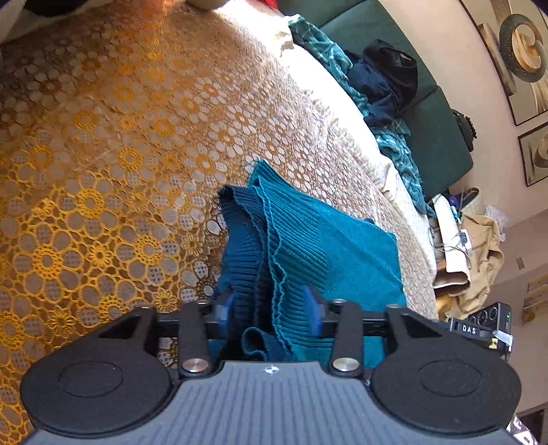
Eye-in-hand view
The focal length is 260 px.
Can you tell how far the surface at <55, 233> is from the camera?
~10.5 cm
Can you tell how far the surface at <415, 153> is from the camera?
~128.2 cm
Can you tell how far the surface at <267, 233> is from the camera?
~16.9 cm
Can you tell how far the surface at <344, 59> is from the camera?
~91.8 cm
